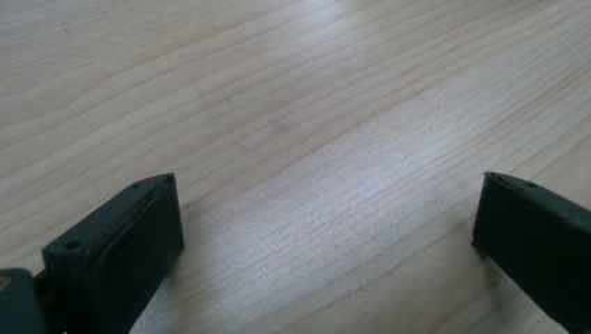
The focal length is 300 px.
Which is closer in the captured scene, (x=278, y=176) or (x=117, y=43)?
(x=278, y=176)

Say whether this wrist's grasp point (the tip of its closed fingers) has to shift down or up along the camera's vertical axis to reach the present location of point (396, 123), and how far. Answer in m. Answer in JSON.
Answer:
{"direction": "up", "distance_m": 0.024}

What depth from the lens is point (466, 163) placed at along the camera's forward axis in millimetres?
108

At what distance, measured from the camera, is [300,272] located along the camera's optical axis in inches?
3.65

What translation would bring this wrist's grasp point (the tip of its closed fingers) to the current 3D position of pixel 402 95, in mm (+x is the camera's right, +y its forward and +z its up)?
(33, 9, 37)

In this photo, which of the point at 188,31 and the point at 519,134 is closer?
the point at 519,134

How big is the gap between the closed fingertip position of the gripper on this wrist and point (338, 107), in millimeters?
32

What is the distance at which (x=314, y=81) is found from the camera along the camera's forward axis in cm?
12.6

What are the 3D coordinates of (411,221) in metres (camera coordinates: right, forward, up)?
(0.038, 0.099, -0.018)

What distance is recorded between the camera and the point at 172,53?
134mm

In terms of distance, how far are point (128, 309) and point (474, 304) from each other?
92 millimetres

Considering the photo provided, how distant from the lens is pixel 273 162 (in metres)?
0.110

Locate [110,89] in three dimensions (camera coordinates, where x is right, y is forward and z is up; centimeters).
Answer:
(-7.7, 12.5, 3.2)

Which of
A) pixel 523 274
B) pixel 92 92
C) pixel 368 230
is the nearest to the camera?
pixel 523 274

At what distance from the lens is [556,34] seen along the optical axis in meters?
0.136

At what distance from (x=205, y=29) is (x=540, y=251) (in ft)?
0.479

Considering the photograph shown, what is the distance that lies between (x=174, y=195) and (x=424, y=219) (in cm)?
7.8

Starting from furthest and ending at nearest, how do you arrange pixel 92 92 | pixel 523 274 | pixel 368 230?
1. pixel 92 92
2. pixel 368 230
3. pixel 523 274

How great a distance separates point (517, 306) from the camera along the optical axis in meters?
0.087

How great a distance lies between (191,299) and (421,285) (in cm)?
6.9

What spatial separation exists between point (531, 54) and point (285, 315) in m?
0.147

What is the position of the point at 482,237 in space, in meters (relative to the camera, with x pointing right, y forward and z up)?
(0.056, 0.089, -0.021)

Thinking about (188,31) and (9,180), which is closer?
(9,180)

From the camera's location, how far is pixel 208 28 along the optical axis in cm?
14.0

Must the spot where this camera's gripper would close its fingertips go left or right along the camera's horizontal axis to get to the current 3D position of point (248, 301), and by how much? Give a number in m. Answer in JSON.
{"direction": "left", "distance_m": 0.023}

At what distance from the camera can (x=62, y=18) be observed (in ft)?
0.473

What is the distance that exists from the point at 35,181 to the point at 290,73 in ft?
0.340
